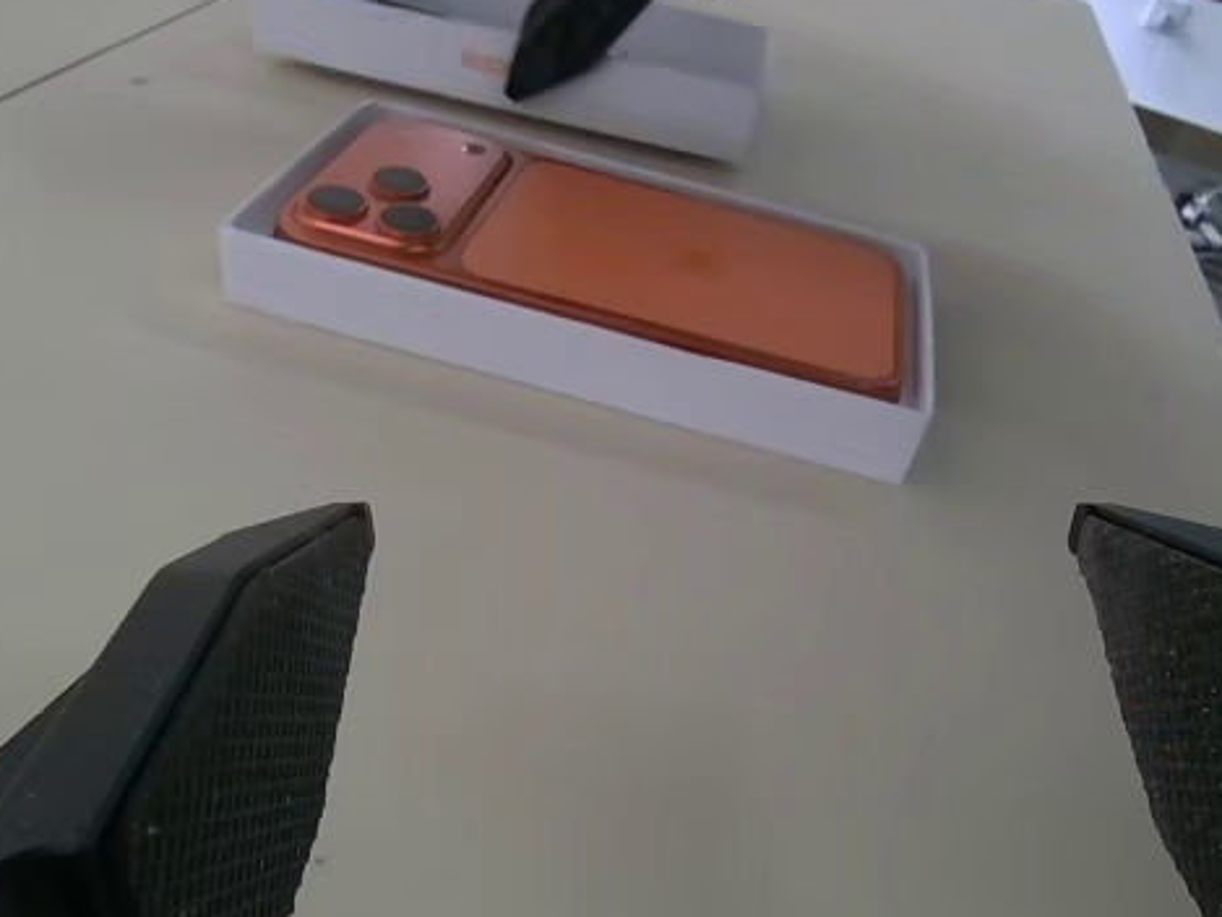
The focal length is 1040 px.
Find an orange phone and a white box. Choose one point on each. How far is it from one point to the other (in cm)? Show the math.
Orange phone: at (717, 280), depth ≈ 26.7 cm
White box: at (371, 6), depth ≈ 35.1 cm
Difference across the image ≈ 15.5 cm
Depth difference = 35.1 − 26.7 = 8.4 cm
Total distance = √(difference across the image² + depth difference²) = √(15.5² + 8.4²) = 17.6 cm
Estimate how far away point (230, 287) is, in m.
0.256
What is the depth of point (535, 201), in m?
0.282
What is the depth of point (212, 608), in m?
0.072
